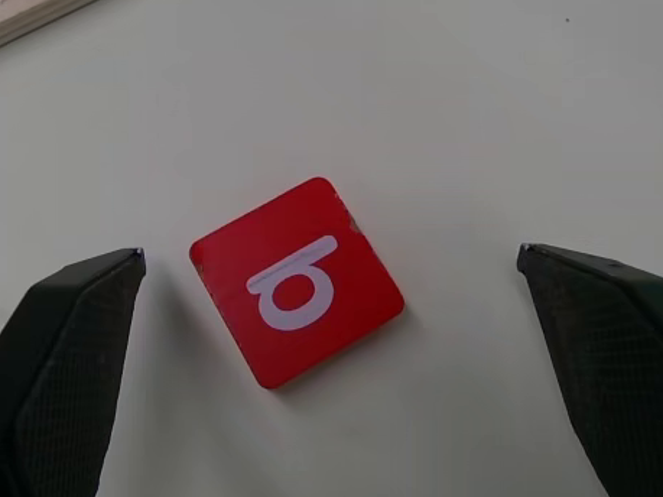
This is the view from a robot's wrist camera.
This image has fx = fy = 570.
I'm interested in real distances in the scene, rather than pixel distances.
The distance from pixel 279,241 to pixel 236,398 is 3.1 cm.
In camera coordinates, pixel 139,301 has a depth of 11.1 cm.
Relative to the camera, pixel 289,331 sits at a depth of 10.3 cm.
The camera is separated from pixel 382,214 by 11.9 cm.
